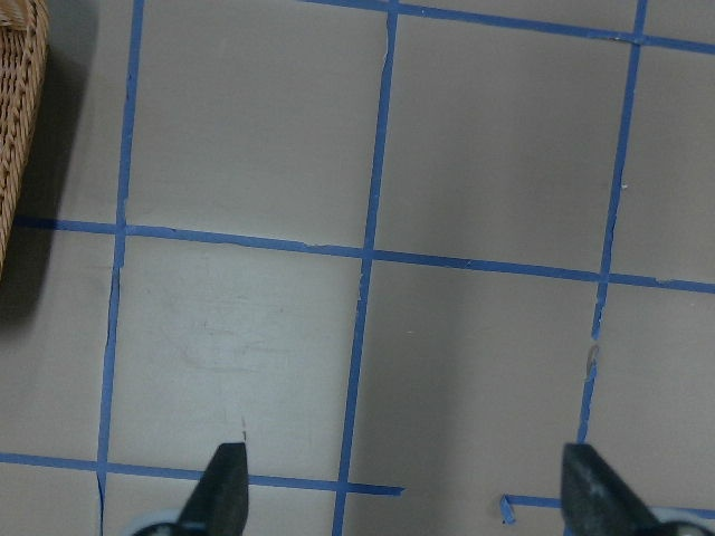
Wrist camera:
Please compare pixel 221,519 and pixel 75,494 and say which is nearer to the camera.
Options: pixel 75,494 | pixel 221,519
pixel 221,519

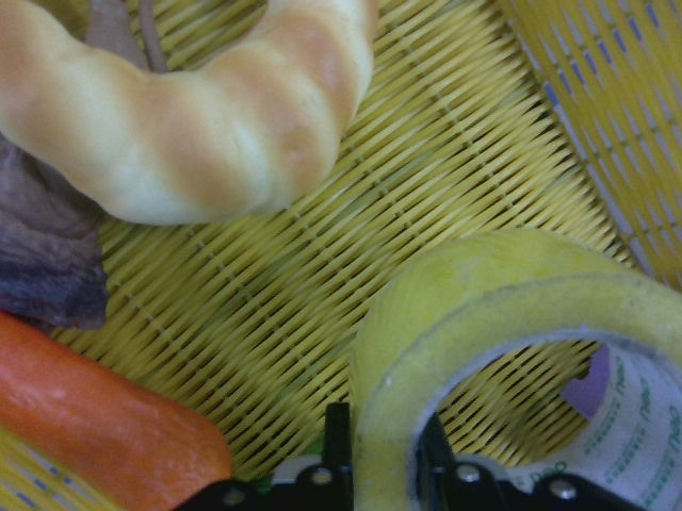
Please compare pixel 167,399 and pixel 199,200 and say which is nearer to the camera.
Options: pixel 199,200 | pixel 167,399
pixel 199,200

